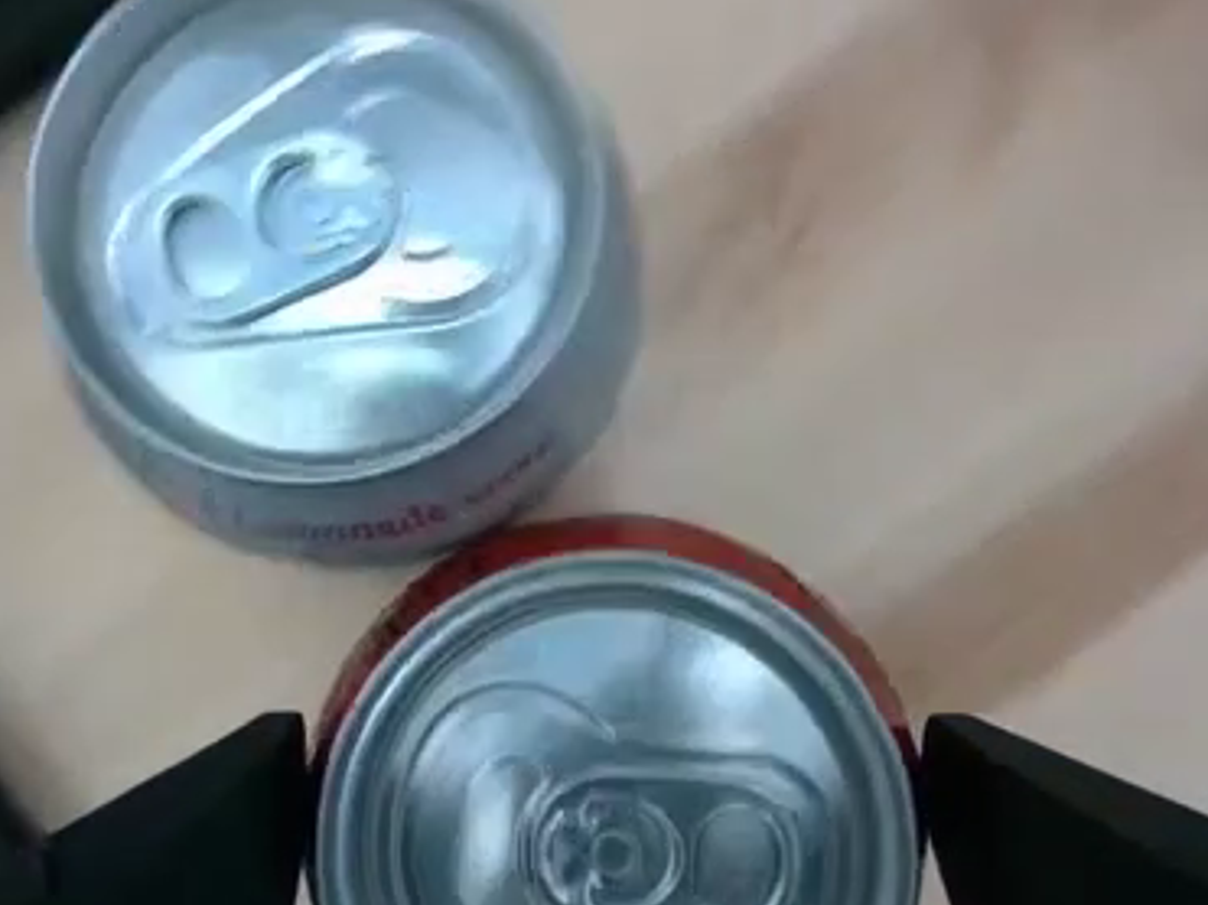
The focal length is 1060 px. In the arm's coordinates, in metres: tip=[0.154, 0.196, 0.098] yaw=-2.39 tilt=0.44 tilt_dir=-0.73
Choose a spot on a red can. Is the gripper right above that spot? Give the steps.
Red can: at (617, 838)
Where the gripper would land: (618, 767)
Gap right in the image ≈ -0.001 m
Gap up in the image ≈ -0.005 m
Image right, in the arm's axes = (cos(yaw), sin(yaw)) = (cos(-2.39), sin(-2.39)) = (-0.731, -0.683)
Image up, in the arm's axes = (-sin(yaw), cos(yaw)) = (0.683, -0.731)
Move = gap right * image right + gap up * image up = -0.001 * (-0.731, -0.683) + (-0.005) * (0.683, -0.731) = (-0.003, 0.004) m
New position = tip + move = (0.154, 0.196) + (-0.003, 0.004) = (0.151, 0.200) m
Distance to move = sqrt((-0.003)^2 + 0.004^2) = 0.005 m
Lined up (within 0.02 m)? 0.005 < 0.02, so yes
